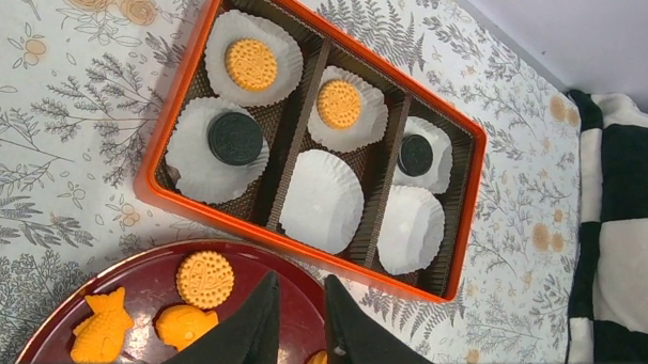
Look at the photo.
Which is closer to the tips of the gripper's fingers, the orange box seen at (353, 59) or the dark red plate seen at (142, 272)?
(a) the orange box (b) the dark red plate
(b) the dark red plate
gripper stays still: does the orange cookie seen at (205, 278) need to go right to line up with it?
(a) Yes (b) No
(a) Yes
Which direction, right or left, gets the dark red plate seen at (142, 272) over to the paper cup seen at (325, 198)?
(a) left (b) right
(b) right
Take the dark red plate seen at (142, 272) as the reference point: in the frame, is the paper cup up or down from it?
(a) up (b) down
(a) up
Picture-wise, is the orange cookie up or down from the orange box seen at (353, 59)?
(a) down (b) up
(a) down
